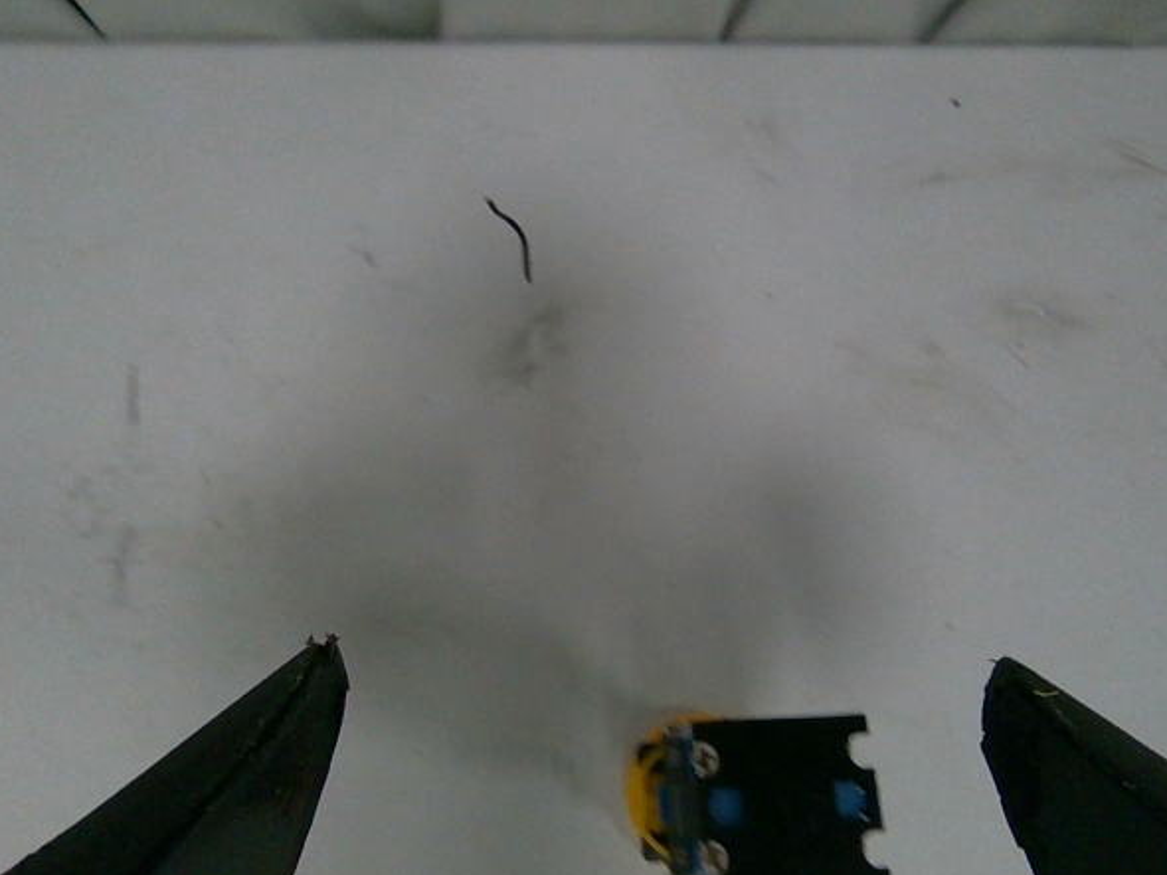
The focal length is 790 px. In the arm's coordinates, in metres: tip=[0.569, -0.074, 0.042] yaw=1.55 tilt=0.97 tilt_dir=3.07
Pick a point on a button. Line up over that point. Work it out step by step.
Button: at (728, 806)
Going straight down, the gripper lands at: (573, 753)
Error right in the picture ≈ 0.020 m
Error up in the picture ≈ -0.017 m
Picture right, in the arm's axes = (cos(yaw), sin(yaw)) = (cos(1.55), sin(1.55)) = (0.021, 1.000)
Picture up, in the arm's axes = (-sin(yaw), cos(yaw)) = (-1.000, 0.021)
Move = error right × picture right + error up × picture up = 0.020 × (0.021, 1.000) + (-0.017) × (-1.000, 0.021) = (0.017, 0.020) m
New position = tip + move = (0.569, -0.074) + (0.017, 0.020) = (0.586, -0.054) m
Distance to move = √(0.017² + 0.020²) = 0.026 m
Lined up to begin with (within 0.02 m)? 0.026 ≥ 0.02, so no
